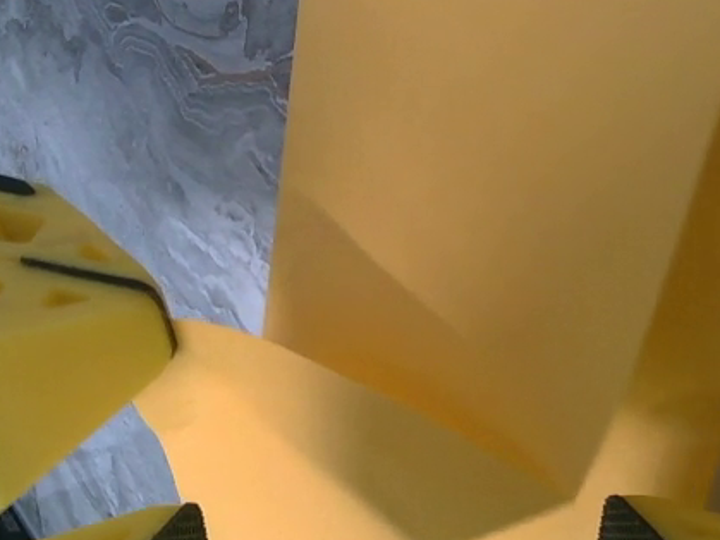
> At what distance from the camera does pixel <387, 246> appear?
13.1 centimeters
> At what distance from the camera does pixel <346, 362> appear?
14.6 centimeters
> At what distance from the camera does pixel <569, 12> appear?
9.5 centimeters
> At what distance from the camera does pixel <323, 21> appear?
13.5 centimeters
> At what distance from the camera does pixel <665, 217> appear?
8.9 centimeters
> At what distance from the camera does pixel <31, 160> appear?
29.3 centimeters
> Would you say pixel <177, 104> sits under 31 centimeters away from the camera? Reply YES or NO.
YES
